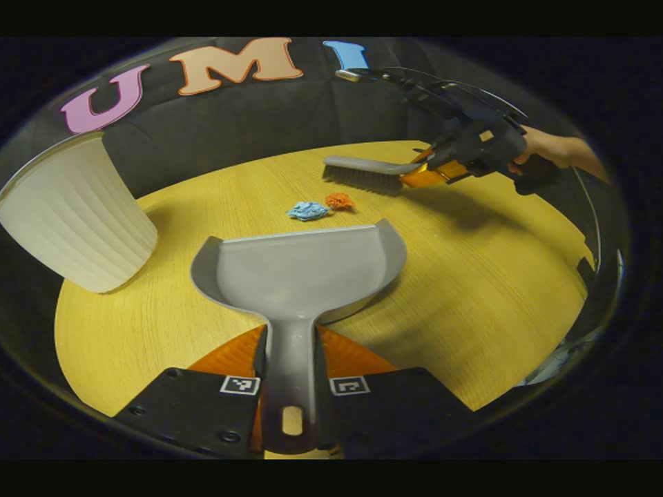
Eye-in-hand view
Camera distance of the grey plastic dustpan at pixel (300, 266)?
Roughly 19.7 cm from the viewpoint.
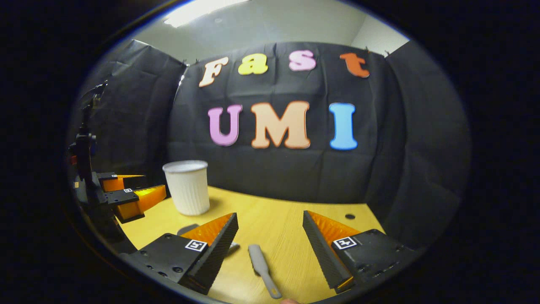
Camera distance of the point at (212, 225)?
Roughly 10.1 cm from the viewpoint.
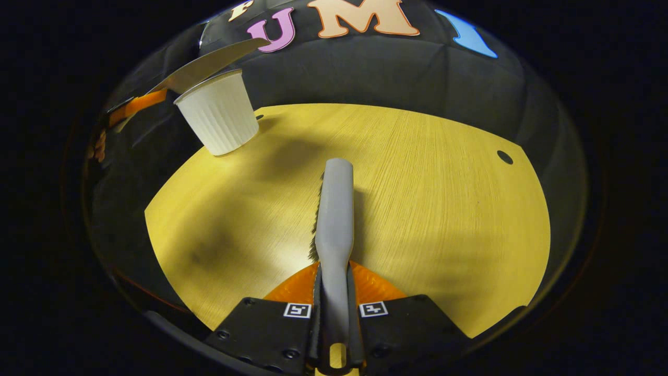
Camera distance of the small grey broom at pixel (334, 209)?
Roughly 12.4 cm from the viewpoint.
